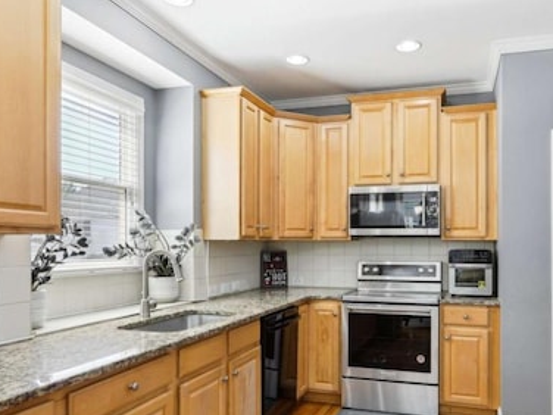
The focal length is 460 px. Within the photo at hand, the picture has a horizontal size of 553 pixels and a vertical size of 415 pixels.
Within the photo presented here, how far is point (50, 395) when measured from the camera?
4.79ft

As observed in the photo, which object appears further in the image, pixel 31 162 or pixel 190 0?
pixel 190 0

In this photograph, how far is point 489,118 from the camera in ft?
11.6

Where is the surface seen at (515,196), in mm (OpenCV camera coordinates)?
(1629, -74, 3007)

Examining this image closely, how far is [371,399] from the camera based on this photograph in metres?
3.40

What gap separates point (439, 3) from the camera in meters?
2.64

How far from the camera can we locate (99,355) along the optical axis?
179 centimetres

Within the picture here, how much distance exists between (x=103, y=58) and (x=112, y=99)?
0.85 feet

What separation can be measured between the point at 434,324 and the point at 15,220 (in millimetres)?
2684

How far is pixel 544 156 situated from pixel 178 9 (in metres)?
2.48

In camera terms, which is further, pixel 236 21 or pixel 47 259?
pixel 236 21

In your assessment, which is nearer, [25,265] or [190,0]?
[25,265]

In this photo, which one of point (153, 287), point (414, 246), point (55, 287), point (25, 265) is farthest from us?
point (414, 246)

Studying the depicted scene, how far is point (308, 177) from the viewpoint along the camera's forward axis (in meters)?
4.06

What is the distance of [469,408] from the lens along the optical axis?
3.20 meters

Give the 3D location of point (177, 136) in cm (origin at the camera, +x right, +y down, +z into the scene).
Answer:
(-70, -51, 349)

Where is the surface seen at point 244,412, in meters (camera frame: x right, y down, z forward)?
(-0.17, 1.17, 2.58)

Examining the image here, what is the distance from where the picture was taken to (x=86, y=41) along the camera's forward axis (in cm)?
277

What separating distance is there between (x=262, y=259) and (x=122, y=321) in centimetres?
193

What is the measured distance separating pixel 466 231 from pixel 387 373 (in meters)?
1.28

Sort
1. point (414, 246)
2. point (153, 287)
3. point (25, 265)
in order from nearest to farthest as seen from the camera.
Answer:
point (25, 265), point (153, 287), point (414, 246)

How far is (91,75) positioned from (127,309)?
1.43 m

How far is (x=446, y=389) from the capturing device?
3.22m
